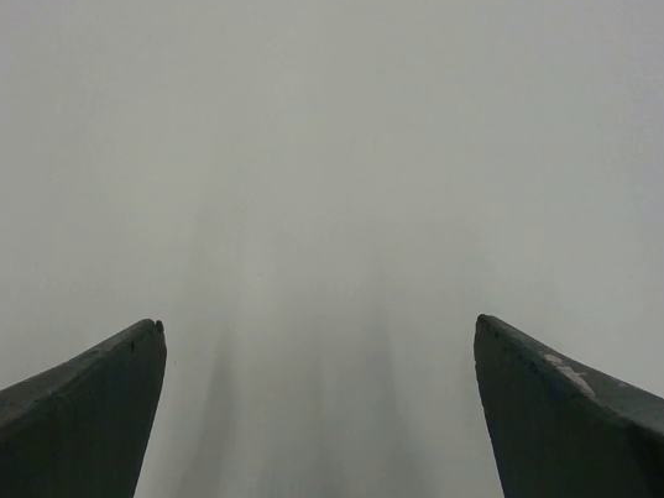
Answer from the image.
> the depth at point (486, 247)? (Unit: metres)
0.233 metres
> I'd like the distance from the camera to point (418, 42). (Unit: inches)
11.8 inches
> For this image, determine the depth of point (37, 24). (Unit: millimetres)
304 millimetres
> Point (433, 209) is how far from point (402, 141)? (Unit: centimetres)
4.1 centimetres
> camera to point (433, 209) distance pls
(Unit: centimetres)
24.3 centimetres
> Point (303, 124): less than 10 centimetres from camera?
no
